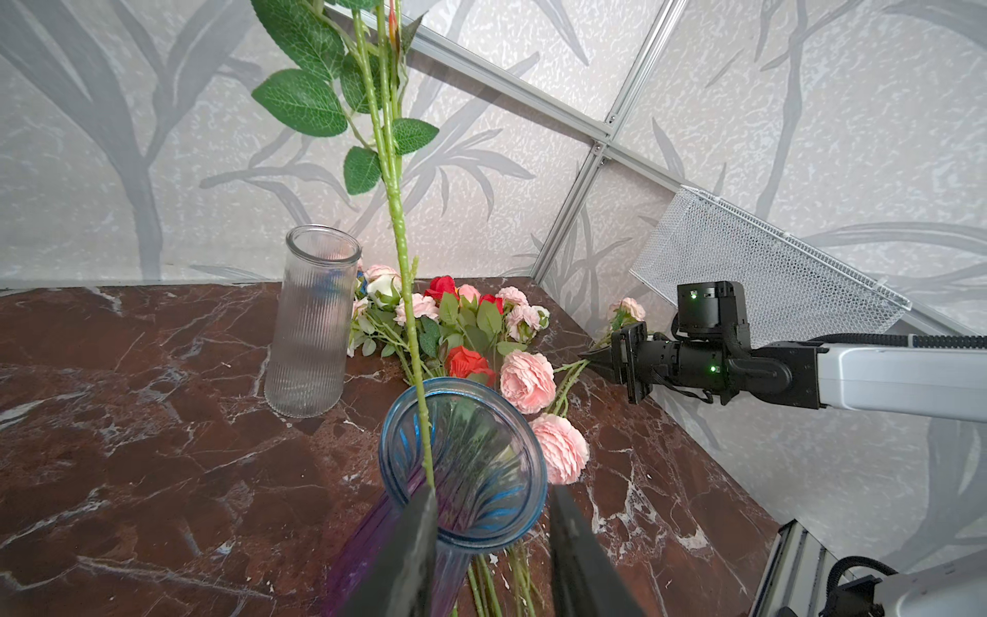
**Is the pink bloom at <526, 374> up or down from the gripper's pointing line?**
Move down.

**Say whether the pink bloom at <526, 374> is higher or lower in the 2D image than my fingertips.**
In the 2D image, the pink bloom at <526, 374> appears higher than the fingertips.

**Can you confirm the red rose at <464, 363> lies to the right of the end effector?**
no

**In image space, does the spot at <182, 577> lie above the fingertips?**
No.

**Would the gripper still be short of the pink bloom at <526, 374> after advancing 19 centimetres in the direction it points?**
yes

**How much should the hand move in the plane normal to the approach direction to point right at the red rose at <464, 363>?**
You'd move 34 millimetres left and 201 millimetres down.

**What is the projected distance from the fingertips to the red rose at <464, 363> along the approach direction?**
348 millimetres more.

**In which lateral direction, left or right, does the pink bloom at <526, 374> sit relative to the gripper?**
Right, that's it.

